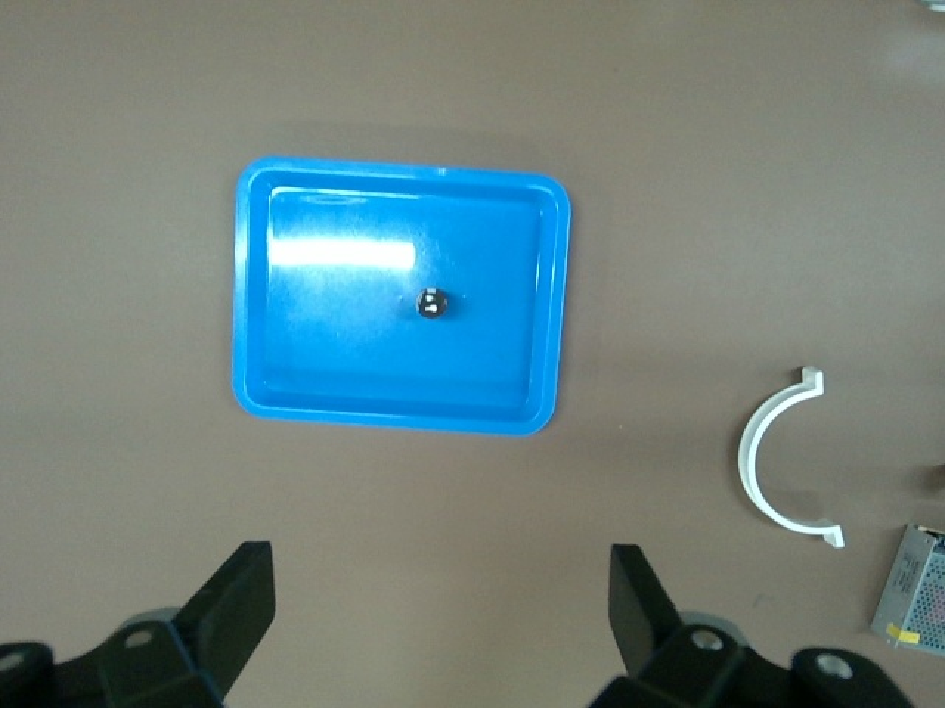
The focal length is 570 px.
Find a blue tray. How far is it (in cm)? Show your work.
Position in the image: (399, 288)
Endpoints: (235, 285), (562, 306)
Apparent size = √((562 − 235)² + (306 − 285)²) = 328 px
Real size ≈ 33.4 cm
Distance from the camera = focal length × real size / apparent size = 570 × 33.4 / 328 = 58.0 cm
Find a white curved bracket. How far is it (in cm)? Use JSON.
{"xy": [812, 376], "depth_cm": 59.6}
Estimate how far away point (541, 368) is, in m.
0.59
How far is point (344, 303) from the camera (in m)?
0.60
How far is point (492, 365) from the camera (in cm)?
61.1
